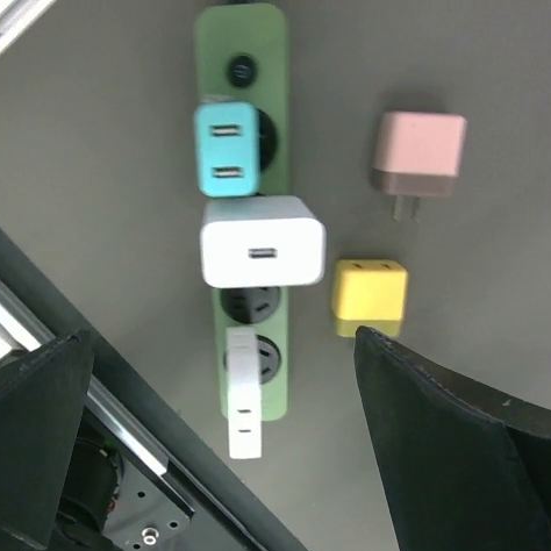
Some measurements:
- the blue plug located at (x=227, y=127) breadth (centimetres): 3
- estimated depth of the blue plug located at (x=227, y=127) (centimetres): 20
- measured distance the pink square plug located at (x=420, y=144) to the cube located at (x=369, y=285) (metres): 0.08
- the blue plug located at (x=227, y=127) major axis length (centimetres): 4
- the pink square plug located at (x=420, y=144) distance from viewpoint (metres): 0.24
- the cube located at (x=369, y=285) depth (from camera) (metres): 0.27
